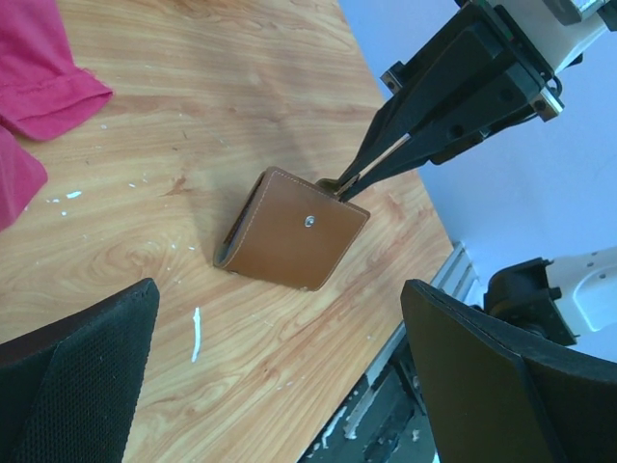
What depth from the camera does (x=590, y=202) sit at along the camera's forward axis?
0.664 metres

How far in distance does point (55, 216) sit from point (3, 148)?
0.161 feet

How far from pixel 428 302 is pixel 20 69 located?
23.2cm

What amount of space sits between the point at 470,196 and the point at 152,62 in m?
0.594

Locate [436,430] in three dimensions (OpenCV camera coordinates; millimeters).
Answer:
(36, 57, 120)

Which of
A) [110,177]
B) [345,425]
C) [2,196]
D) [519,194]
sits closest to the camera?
[2,196]

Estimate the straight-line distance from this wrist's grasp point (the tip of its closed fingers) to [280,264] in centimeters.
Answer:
15.5

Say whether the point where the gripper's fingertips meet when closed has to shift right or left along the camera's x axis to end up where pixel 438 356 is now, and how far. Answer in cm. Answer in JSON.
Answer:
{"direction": "right", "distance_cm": 4.6}

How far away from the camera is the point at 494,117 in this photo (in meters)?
0.239

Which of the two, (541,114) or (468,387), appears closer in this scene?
(468,387)

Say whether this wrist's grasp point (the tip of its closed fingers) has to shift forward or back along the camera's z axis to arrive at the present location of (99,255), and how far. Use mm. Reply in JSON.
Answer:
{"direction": "forward", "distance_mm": 70}

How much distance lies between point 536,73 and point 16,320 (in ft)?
0.934

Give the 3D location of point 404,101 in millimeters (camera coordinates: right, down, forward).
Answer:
(63, -86, 282)

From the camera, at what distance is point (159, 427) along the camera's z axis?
211 millimetres

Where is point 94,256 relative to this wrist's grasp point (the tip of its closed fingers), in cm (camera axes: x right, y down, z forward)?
(-10.5, -0.7, 6.8)

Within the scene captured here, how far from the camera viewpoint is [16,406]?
0.221 ft

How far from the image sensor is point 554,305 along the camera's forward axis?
39.5cm

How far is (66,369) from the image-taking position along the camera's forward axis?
0.273 ft

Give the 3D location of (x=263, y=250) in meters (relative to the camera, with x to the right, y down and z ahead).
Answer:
(-0.031, 0.013, 0.286)

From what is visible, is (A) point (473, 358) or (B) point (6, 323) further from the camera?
(B) point (6, 323)

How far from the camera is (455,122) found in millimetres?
249

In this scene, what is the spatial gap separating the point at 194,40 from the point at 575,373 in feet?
1.207

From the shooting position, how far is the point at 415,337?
0.137m

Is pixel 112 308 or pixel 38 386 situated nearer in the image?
pixel 38 386

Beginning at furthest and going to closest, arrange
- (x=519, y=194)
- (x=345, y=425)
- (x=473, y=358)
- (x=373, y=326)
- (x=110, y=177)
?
(x=519, y=194) → (x=373, y=326) → (x=345, y=425) → (x=110, y=177) → (x=473, y=358)

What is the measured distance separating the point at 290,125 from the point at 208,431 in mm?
300

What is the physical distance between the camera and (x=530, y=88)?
22.6 cm
